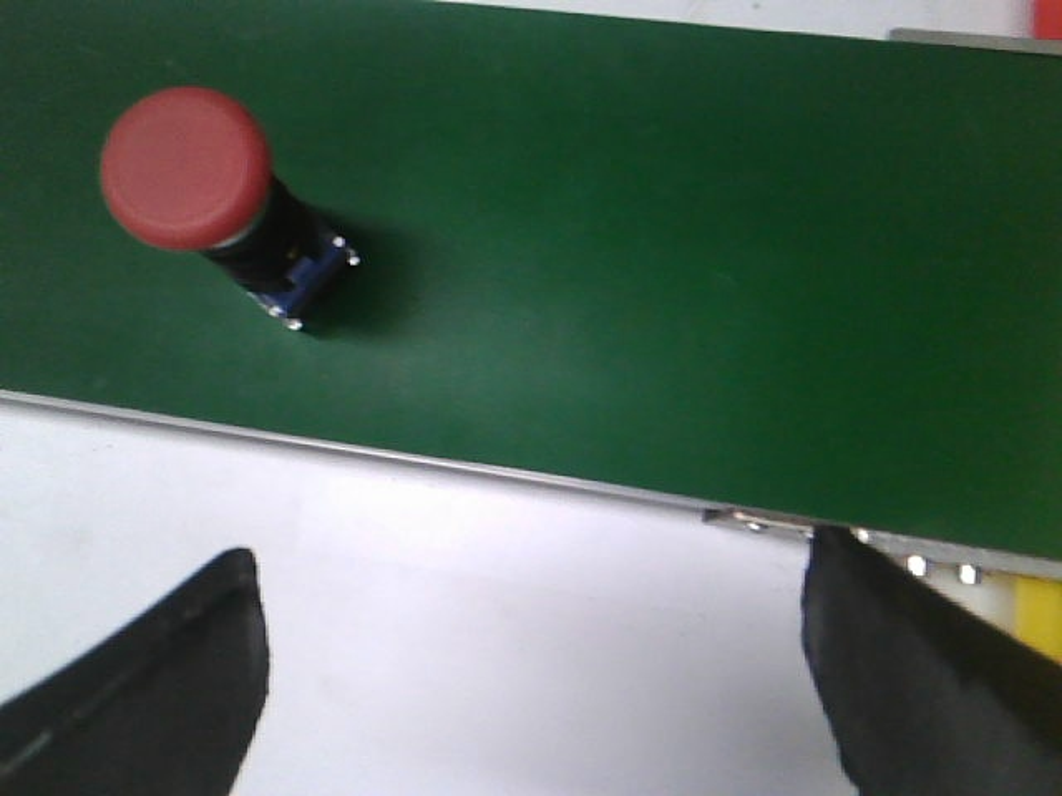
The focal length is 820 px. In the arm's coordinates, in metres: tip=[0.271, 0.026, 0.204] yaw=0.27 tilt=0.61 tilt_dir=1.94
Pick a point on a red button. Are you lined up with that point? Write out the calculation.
Red button: pixel (186, 173)
Going straight down, the gripper lands at: (581, 593)
Offset right in the picture ≈ -0.077 m
Offset up in the picture ≈ 0.091 m
Picture right, in the arm's axes = (cos(yaw), sin(yaw)) = (cos(0.27), sin(0.27)) = (0.964, 0.267)
Picture up, in the arm's axes = (-sin(yaw), cos(yaw)) = (-0.267, 0.964)
Move = offset right × picture right + offset up × picture up = -0.077 × (0.964, 0.267) + 0.091 × (-0.267, 0.964) = (-0.099, 0.067) m
Goal = tip + move = (0.271, 0.026) + (-0.099, 0.067) = (0.172, 0.093) m
Length of the move = √((-0.099)² + 0.067²) = 0.120 m
Lined up (within 0.02 m)? 0.120 ≥ 0.02, so no
